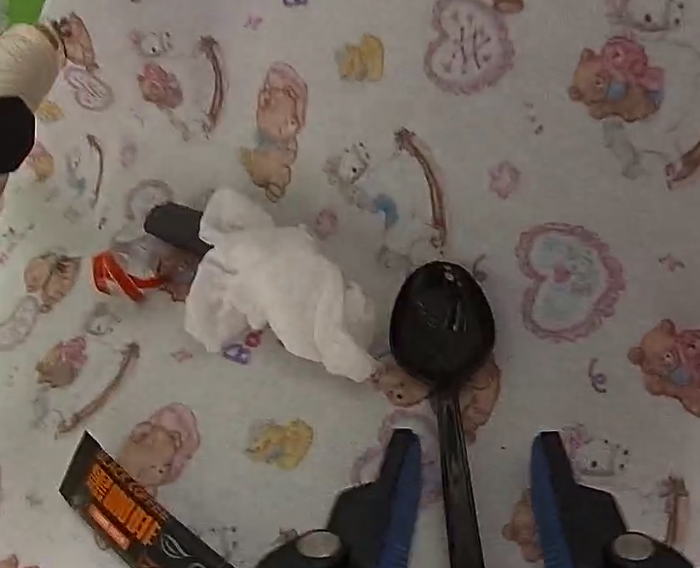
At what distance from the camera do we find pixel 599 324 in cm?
13.9

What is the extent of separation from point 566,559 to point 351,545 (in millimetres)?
36

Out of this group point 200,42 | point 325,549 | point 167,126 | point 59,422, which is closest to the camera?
point 325,549

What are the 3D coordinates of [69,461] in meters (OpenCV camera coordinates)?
(-0.092, 0.052, 0.142)

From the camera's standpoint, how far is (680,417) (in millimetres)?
117

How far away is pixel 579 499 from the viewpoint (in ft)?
0.274

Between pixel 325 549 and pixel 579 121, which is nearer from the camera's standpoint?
pixel 325 549

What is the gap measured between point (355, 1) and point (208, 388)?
0.122 m

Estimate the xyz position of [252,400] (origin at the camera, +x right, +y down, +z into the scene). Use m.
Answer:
(-0.029, 0.033, 0.148)

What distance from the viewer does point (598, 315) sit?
13.9 centimetres

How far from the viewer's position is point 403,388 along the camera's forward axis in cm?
14.3

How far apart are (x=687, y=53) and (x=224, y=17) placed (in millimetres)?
147

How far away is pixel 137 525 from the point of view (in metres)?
0.118

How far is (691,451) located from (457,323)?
75 mm

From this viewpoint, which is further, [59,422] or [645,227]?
[59,422]

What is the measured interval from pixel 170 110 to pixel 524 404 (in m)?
0.173

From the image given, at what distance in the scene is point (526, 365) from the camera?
0.140 m

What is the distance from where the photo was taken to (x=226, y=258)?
158mm

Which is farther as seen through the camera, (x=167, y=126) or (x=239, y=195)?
(x=167, y=126)

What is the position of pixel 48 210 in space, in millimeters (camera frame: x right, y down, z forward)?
(-157, -38, 235)

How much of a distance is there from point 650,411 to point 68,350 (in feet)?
0.634

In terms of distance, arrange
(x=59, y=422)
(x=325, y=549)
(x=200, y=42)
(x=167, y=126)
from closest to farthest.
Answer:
(x=325, y=549)
(x=59, y=422)
(x=200, y=42)
(x=167, y=126)

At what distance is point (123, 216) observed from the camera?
216 millimetres
